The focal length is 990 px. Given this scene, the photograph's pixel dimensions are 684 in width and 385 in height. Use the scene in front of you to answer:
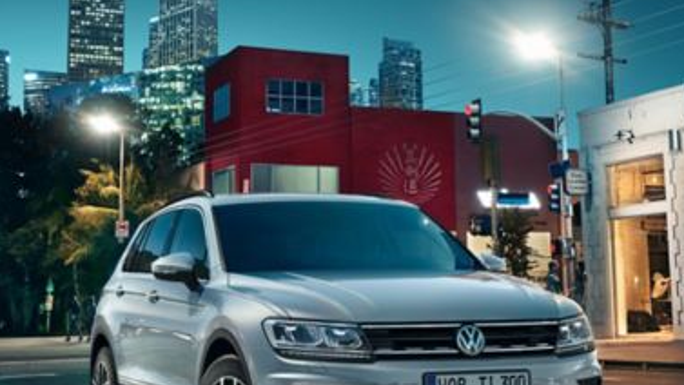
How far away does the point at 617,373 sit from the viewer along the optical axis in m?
14.8

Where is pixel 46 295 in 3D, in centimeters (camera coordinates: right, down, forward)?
(-1652, 581, 5698)

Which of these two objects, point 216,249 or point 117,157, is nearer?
point 216,249

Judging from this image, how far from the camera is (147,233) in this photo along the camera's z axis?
7728mm

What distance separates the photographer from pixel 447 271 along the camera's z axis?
5930 millimetres

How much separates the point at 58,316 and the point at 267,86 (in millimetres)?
21465

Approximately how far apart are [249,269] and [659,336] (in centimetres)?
2064

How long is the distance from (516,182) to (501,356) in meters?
47.2

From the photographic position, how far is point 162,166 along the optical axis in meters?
56.2

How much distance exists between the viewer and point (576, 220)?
44056 millimetres

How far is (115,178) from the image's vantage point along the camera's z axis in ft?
165

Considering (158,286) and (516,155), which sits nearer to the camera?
(158,286)

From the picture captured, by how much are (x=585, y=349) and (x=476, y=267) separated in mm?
1244

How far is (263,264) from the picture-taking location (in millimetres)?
5966

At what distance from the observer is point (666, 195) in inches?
924

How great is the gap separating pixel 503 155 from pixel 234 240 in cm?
4569

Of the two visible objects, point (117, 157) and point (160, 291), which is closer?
point (160, 291)

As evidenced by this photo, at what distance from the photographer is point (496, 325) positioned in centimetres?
491

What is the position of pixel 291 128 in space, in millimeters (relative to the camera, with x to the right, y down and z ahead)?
(-2191, -2817, 44138)

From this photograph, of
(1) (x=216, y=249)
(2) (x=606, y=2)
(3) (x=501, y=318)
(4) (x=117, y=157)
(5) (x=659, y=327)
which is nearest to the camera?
(3) (x=501, y=318)

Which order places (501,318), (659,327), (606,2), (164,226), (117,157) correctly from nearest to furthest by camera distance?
(501,318) < (164,226) < (659,327) < (606,2) < (117,157)

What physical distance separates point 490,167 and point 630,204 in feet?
15.8

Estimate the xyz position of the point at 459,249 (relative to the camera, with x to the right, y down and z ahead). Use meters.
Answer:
(0.79, 0.38, 6.52)
